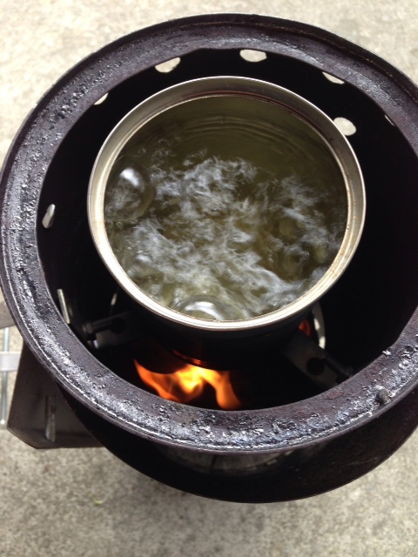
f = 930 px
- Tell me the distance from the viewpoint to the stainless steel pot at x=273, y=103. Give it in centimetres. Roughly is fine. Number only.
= 43
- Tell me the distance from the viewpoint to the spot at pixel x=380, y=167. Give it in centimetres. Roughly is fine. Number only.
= 49
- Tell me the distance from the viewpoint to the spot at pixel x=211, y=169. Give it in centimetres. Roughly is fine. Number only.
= 46
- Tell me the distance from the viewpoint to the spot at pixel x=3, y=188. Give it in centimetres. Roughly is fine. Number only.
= 43
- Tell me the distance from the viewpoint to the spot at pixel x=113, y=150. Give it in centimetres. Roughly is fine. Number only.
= 42
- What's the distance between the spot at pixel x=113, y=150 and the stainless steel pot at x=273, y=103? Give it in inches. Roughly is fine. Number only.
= 3
